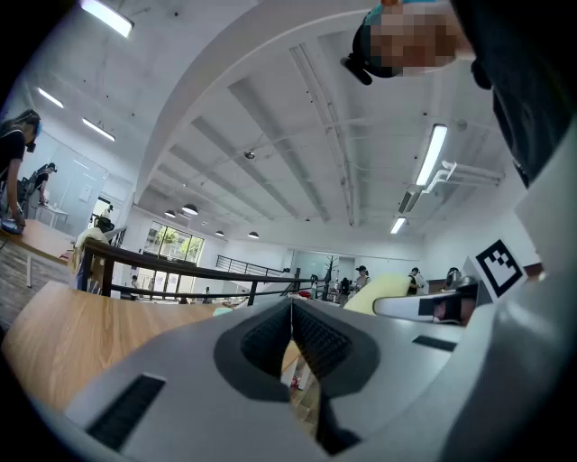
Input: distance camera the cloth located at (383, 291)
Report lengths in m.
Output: It's roughly 0.154 m from the lens.
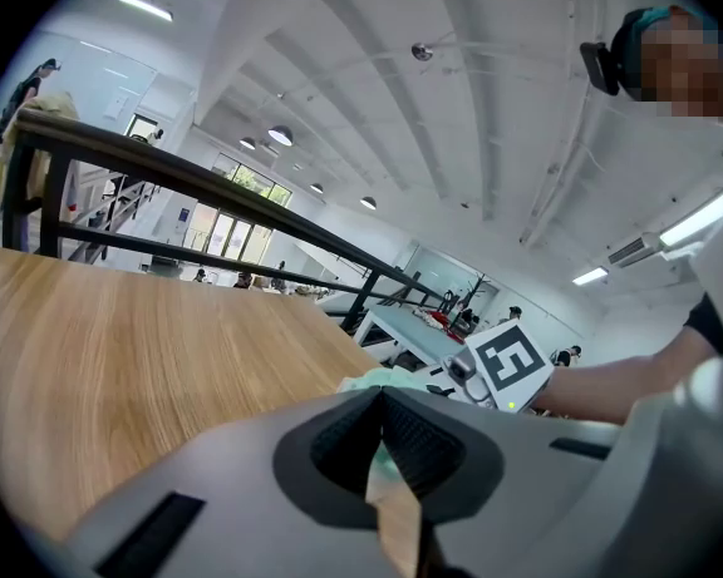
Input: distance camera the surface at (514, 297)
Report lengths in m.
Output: It's roughly 3.989 m from the lens.
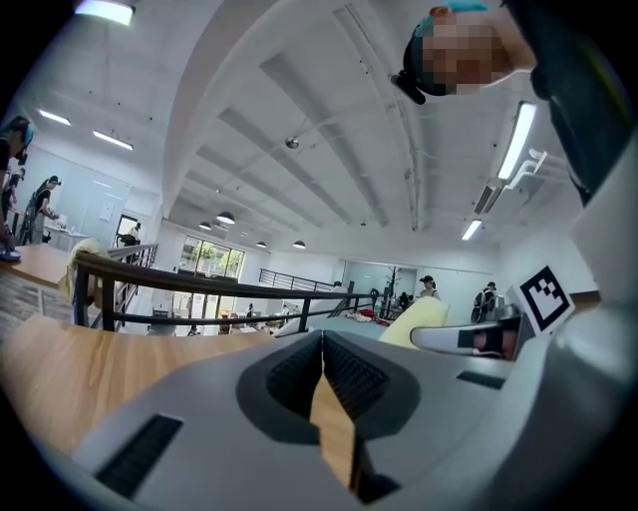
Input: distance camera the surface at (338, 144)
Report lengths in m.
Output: It's roughly 2.439 m from the lens.
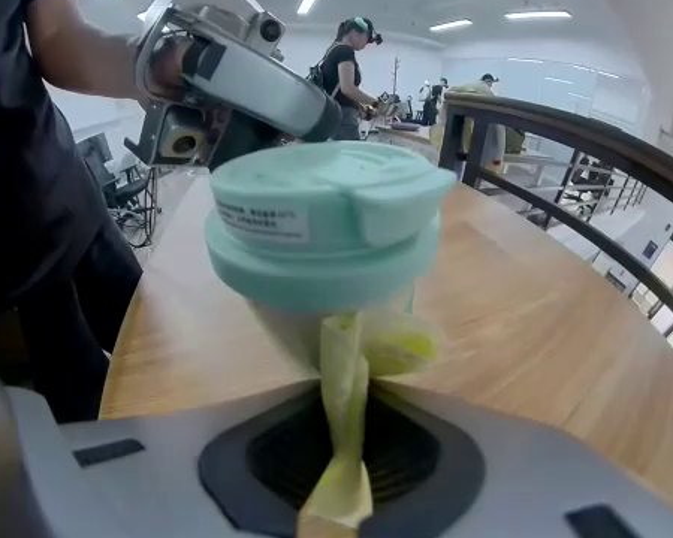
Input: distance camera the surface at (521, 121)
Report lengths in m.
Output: It's roughly 0.418 m from the lens.
